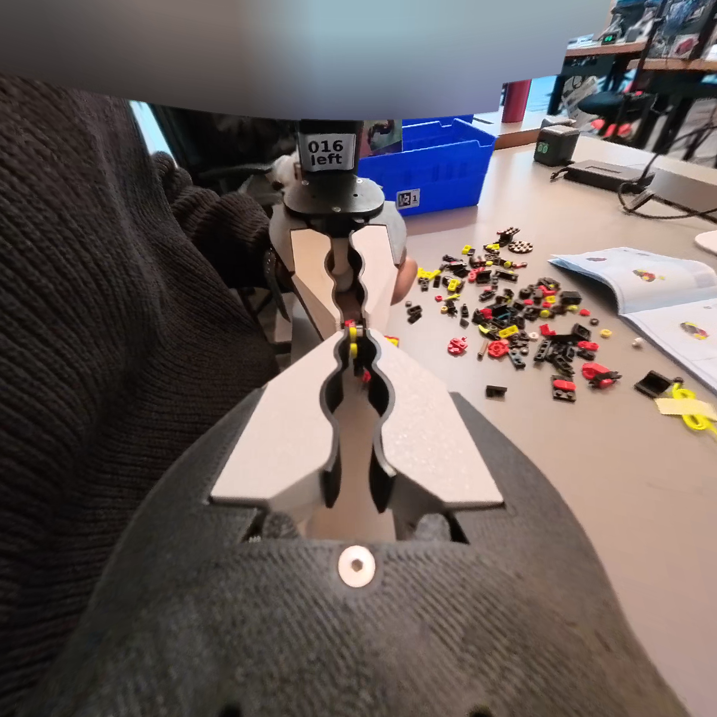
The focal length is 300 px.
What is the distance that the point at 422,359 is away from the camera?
0.981 ft

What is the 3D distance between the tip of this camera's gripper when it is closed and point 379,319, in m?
0.02

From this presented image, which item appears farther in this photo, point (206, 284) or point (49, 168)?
point (206, 284)

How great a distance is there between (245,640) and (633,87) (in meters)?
2.79

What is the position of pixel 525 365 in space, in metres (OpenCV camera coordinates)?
(0.151, 0.006, 0.273)

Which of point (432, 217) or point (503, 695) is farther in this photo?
point (432, 217)

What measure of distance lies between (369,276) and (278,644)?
0.16 metres

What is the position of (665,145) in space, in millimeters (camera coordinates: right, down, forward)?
(1876, -1303, 1840)

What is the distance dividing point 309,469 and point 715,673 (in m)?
0.22

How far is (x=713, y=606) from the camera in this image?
0.500 feet

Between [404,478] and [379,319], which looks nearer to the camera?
[404,478]

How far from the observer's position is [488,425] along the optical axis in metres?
0.08

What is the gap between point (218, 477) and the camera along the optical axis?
68 mm

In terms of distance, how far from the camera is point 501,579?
4.8cm

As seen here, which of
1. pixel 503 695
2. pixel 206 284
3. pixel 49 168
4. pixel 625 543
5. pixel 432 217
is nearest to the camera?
pixel 503 695

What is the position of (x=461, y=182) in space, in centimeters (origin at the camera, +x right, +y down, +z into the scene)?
(17.8, -30.2, 51.7)

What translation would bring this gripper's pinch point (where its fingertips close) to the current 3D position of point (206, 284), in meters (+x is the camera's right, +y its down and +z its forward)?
(-0.122, -0.045, 0.089)

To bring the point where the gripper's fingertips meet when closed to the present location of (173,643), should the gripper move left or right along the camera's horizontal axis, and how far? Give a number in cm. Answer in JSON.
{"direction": "left", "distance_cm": 2.6}

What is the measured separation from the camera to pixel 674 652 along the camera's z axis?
0.14 metres

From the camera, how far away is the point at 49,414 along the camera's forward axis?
0.11 meters

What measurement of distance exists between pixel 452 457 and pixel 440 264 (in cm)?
39.3

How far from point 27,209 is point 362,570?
169 millimetres

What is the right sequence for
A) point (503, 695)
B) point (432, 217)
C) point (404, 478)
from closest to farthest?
1. point (503, 695)
2. point (404, 478)
3. point (432, 217)

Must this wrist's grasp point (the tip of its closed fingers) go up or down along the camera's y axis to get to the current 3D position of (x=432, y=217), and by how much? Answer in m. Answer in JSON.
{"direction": "up", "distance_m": 0.240}

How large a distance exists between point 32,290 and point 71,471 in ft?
0.24

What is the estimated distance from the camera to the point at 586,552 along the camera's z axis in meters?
0.06

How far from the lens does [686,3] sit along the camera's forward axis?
4.600 feet
